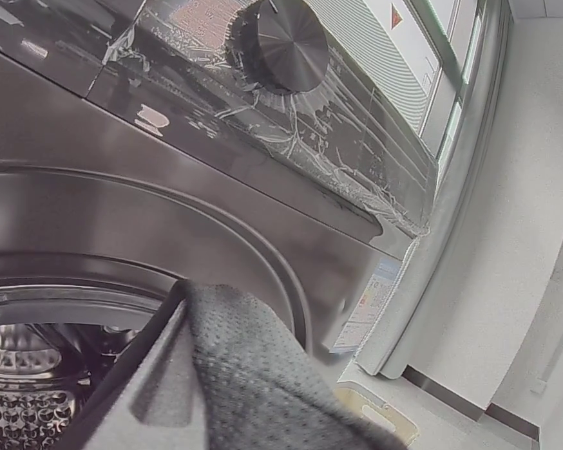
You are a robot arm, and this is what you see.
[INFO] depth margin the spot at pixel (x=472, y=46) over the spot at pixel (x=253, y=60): 190.5 centimeters
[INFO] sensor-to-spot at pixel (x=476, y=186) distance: 219.6 centimeters
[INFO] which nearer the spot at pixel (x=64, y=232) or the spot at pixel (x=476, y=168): the spot at pixel (x=64, y=232)
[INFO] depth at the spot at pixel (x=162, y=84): 14.0 centimeters
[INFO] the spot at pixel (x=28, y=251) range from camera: 14.1 centimeters
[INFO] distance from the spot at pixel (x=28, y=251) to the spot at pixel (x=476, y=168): 246.5 centimeters
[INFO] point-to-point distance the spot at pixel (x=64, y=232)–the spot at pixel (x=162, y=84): 9.1 centimeters
